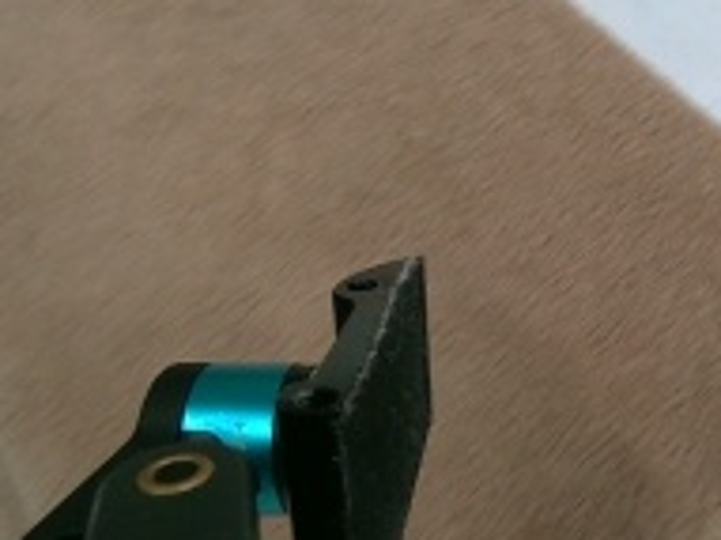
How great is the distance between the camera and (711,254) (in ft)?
0.633

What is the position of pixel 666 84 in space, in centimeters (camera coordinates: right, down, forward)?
(8.8, -5.4, 22.6)

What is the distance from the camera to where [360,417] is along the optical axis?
0.261ft

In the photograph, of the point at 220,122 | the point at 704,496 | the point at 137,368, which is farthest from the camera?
the point at 220,122

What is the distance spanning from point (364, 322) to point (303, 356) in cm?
11.3

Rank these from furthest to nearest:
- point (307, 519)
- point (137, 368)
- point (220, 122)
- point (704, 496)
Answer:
point (220, 122), point (137, 368), point (704, 496), point (307, 519)

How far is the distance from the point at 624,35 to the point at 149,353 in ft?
0.534

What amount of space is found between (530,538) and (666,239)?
0.083 m

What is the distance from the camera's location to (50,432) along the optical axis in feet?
0.691

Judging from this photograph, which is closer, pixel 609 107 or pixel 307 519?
pixel 307 519

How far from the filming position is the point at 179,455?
0.074 m

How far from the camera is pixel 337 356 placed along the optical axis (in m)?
0.085

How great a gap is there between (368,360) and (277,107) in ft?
0.567

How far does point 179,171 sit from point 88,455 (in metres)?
0.083

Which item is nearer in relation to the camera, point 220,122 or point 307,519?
point 307,519

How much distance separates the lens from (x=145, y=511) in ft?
0.221

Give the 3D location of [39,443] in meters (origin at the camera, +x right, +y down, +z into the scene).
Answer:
(-0.073, 0.041, 0.210)

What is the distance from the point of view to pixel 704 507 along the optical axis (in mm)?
162

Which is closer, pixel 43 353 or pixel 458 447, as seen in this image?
pixel 458 447

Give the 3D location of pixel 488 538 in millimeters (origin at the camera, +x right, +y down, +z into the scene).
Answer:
(27, 56, 169)

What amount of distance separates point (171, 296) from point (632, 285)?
0.116 metres

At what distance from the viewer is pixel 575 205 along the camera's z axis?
210 millimetres

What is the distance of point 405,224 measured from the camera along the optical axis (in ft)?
0.717
